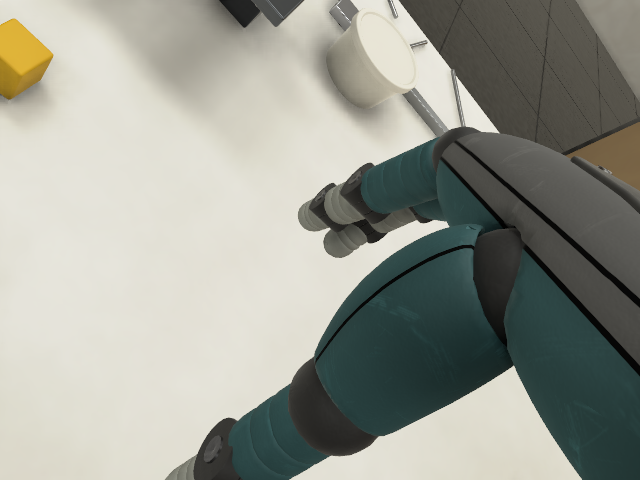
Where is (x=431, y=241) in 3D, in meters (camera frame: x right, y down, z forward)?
(0.018, 0.000, 0.082)

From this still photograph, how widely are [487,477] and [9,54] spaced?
502 millimetres

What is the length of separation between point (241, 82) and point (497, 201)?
1.292ft

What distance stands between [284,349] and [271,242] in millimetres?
83

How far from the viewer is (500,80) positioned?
3.205 meters

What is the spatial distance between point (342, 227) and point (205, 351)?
0.645 feet

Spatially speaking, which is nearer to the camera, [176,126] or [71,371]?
[71,371]

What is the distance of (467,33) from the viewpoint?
10.177 feet

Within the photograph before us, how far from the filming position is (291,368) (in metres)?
0.374

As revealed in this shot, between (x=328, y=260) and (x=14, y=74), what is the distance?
0.848 ft

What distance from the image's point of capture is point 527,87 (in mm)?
3518

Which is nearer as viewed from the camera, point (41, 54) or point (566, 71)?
point (41, 54)

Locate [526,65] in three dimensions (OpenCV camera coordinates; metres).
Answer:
(1.469, -1.241, 3.676)

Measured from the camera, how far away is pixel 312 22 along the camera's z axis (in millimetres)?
552

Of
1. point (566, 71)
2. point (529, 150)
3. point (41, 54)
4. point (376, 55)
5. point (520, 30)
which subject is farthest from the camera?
point (566, 71)

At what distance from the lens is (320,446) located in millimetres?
91

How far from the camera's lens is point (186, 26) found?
1.388 ft

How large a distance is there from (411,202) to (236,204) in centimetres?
27.2

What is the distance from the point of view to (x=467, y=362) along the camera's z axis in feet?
0.252

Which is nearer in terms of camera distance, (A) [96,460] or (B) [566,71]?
(A) [96,460]

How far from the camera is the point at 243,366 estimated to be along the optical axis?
0.348 meters

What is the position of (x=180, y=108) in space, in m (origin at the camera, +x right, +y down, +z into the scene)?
(-0.105, -0.099, 0.389)

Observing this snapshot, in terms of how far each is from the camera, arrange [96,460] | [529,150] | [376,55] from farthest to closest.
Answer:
[376,55], [96,460], [529,150]
